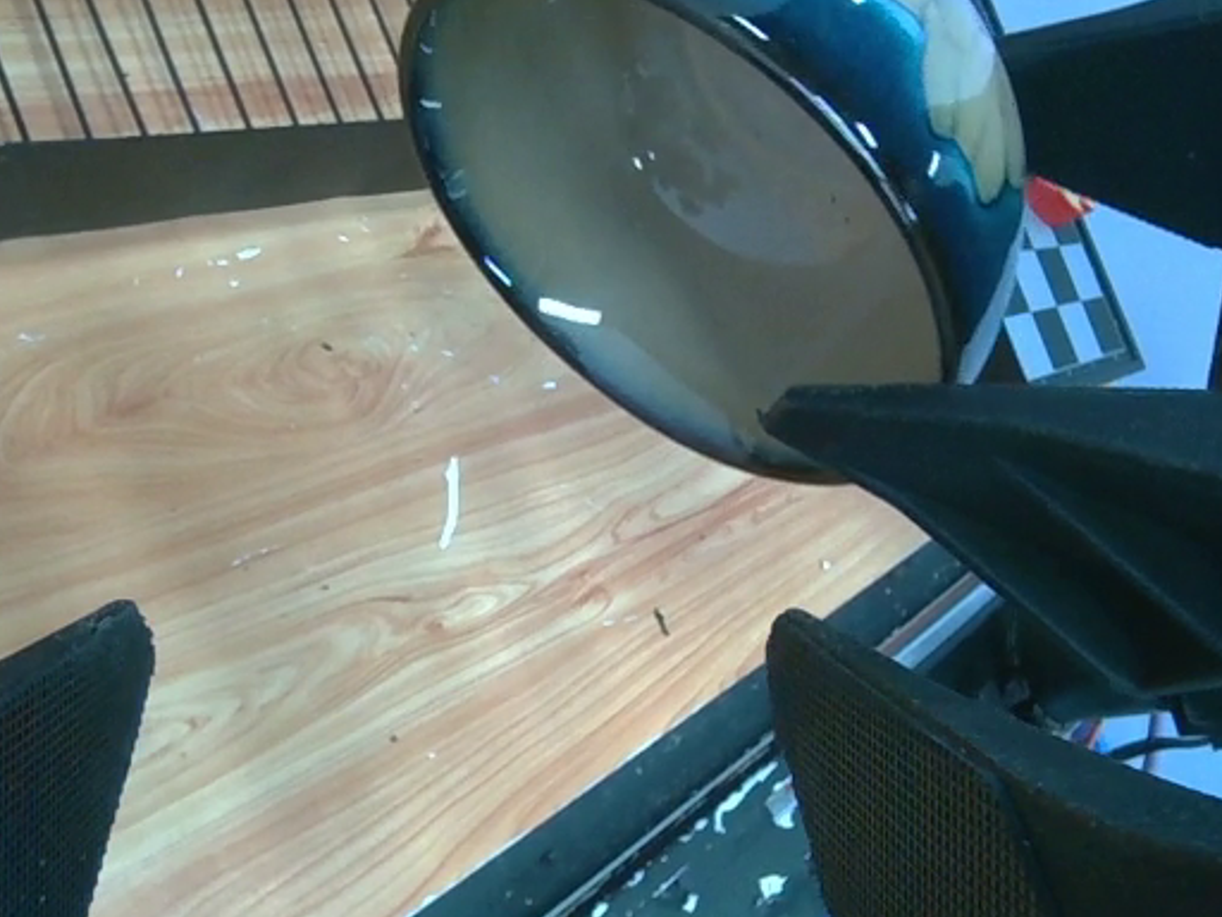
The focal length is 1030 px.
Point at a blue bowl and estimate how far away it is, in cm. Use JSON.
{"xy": [705, 89], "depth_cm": 18.2}
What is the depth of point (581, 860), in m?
0.352
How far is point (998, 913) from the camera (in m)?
0.086
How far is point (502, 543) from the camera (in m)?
0.365
